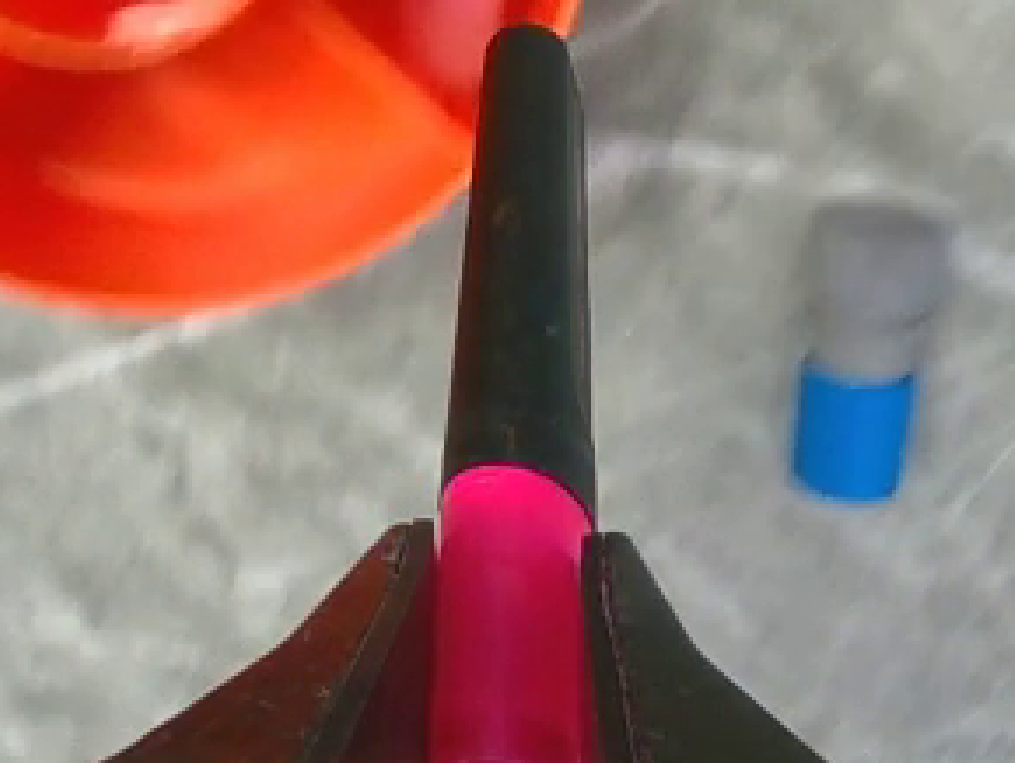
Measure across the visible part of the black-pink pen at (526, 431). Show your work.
Actual span ≈ 1.6 cm
Opposite edges: (449, 429), (589, 434)
Apparent span = √((589 - 449)² + (434 - 429)²) = 140 px
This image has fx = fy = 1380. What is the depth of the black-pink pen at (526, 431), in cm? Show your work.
Distance = focal length · actual span / apparent span = 1380 · 1.6 / 140 = 15.8 cm
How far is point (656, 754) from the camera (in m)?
0.084
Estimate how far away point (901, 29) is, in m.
0.314
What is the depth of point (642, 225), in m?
0.328
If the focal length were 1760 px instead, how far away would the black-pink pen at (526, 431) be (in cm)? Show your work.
Distance = focal length · actual span / apparent span = 1760 · 1.6 / 140 = 20.1 cm
